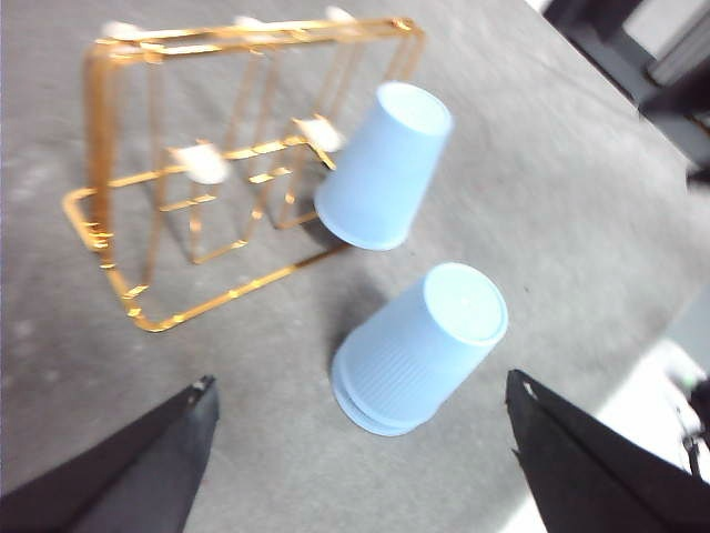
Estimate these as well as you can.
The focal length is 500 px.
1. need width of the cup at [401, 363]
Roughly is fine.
7cm or so.
